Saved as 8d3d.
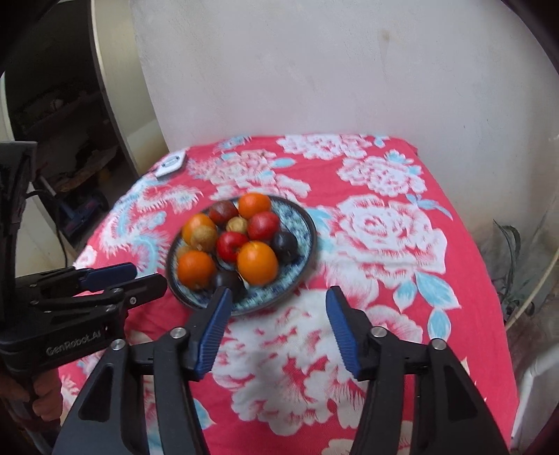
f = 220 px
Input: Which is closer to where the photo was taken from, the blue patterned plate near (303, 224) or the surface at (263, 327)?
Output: the surface at (263, 327)
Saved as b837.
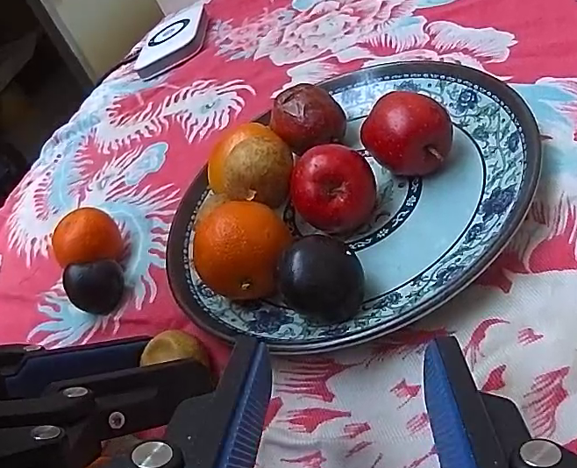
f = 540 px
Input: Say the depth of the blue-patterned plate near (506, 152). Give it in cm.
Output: about 17.9 centimetres
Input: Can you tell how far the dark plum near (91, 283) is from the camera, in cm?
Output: about 22.5 centimetres
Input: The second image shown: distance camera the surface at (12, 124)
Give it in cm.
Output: about 241.4 centimetres
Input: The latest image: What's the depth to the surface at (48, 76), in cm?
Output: about 261.9 centimetres
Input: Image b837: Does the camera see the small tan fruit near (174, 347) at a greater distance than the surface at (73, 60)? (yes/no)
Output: no
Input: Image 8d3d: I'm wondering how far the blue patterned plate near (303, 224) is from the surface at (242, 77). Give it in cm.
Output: about 34.2 centimetres
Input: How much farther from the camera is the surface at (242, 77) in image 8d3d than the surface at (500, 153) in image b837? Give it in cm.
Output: 15.7 centimetres
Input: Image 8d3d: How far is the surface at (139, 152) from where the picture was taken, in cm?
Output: about 122.3 centimetres
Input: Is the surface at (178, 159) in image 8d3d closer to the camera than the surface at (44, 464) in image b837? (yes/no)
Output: no
